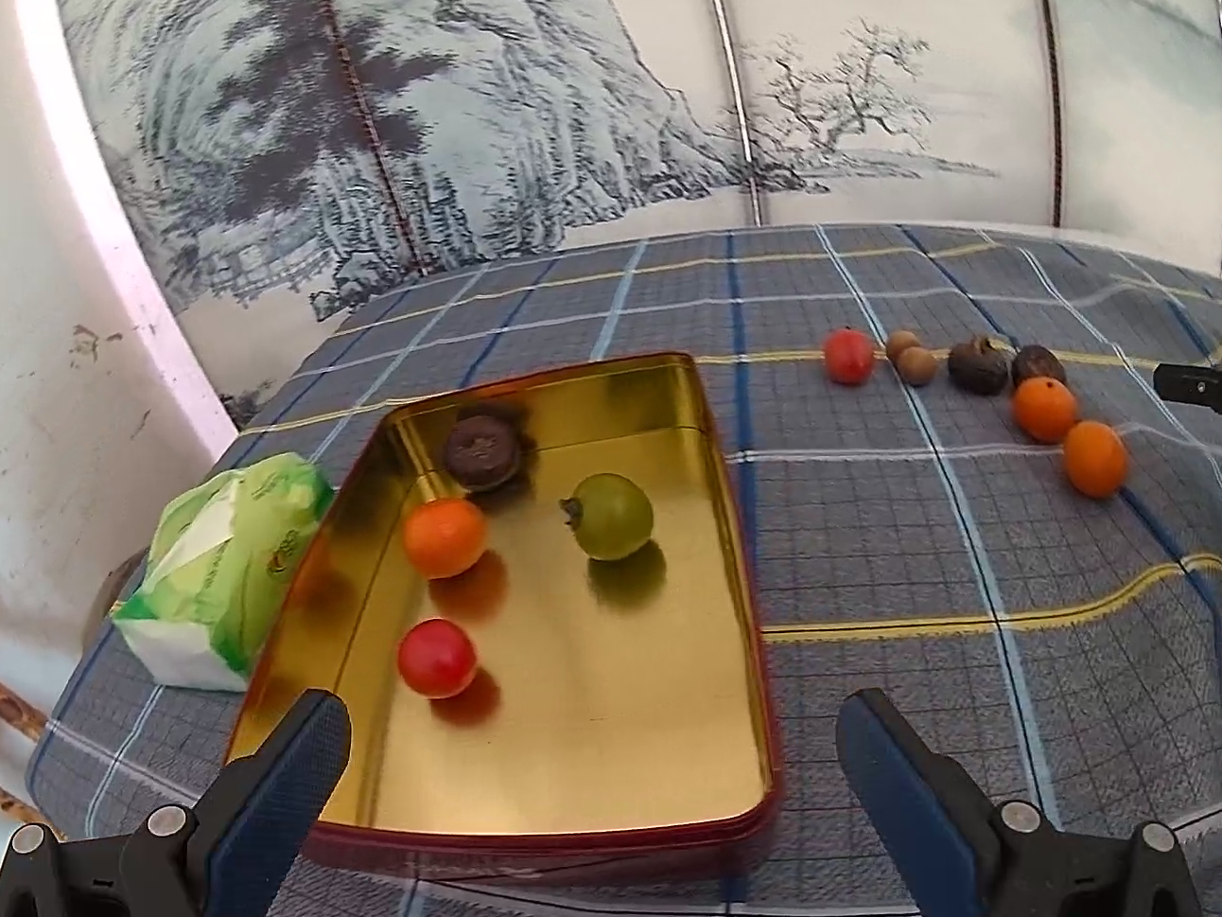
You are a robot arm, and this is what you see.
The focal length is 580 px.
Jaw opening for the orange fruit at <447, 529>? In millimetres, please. Approximately 38 mm
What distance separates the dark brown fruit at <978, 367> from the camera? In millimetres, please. Approximately 276 mm
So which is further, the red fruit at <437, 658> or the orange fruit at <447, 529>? The orange fruit
